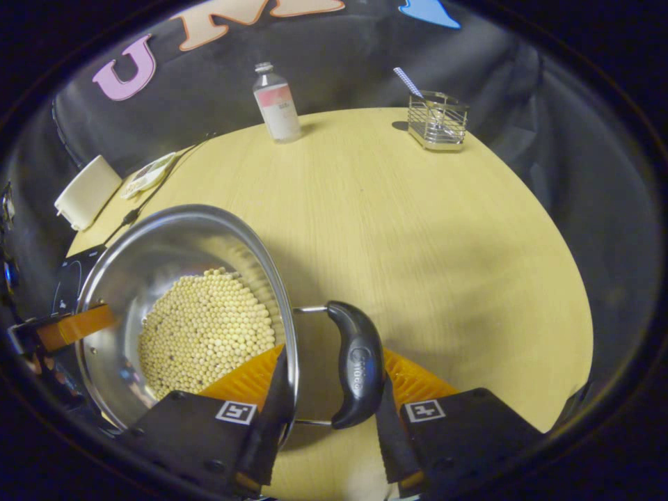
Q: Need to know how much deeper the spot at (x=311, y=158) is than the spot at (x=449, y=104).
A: ~10.2 centimeters
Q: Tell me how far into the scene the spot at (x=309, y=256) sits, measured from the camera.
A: ~22.0 centimeters
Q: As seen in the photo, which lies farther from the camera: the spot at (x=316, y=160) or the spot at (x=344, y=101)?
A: the spot at (x=344, y=101)
